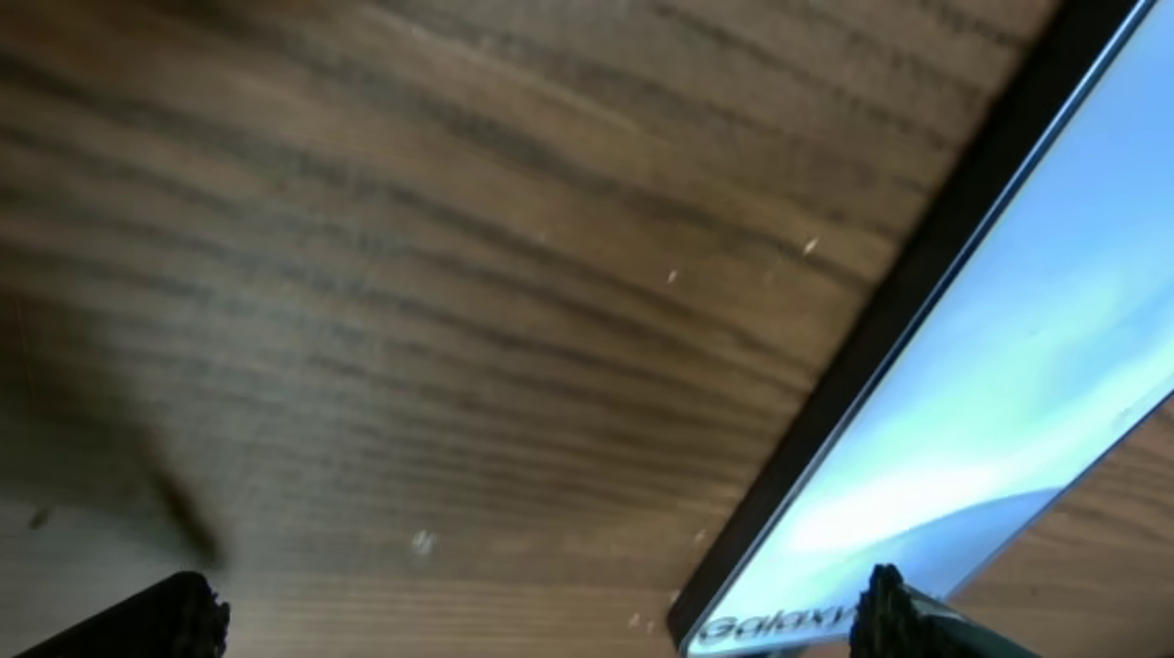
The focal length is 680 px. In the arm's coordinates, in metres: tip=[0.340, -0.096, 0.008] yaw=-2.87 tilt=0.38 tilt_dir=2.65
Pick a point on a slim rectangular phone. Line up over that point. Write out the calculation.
Slim rectangular phone: pixel (1030, 338)
Spot straight below the gripper: (506, 499)
Error right in the picture ≈ 0.084 m
Error up in the picture ≈ 0.023 m
Picture right, in the arm's axes = (cos(yaw), sin(yaw)) = (cos(-2.87), sin(-2.87)) = (-0.963, -0.268)
Picture up, in the arm's axes = (-sin(yaw), cos(yaw)) = (0.268, -0.963)
Move = error right × picture right + error up × picture up = 0.084 × (-0.963, -0.268) + 0.023 × (0.268, -0.963) = (-0.075, -0.045) m
Target = tip + move = (0.340, -0.096) + (-0.075, -0.045) = (0.265, -0.141) m
Length of the move = √((-0.075)² + (-0.045)²) = 0.087 m
Lined up to begin with (within 0.02 m)? 0.087 ≥ 0.02, so no
